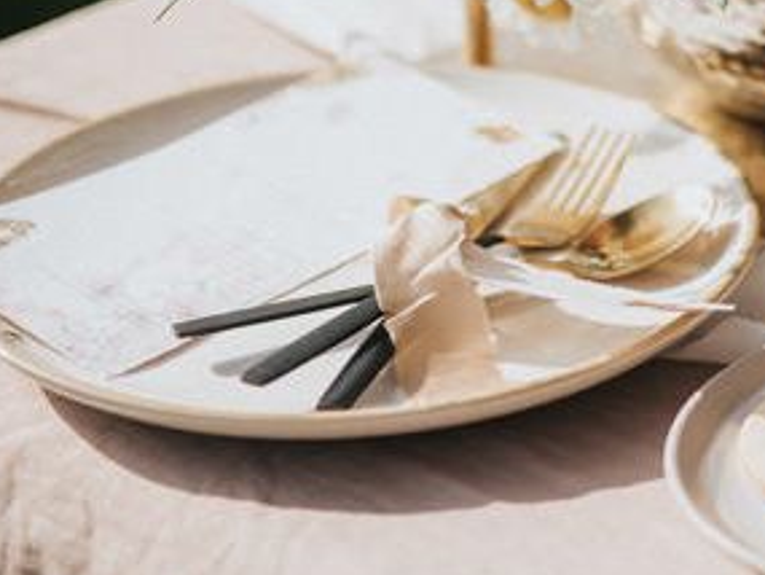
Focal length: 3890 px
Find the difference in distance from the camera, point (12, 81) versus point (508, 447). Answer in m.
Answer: 0.27 m
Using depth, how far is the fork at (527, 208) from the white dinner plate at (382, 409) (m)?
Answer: 0.14 m
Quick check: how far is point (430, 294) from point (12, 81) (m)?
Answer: 0.32 m
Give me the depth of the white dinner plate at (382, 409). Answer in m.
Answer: 1.18 m
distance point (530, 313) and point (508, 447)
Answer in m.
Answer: 0.06 m
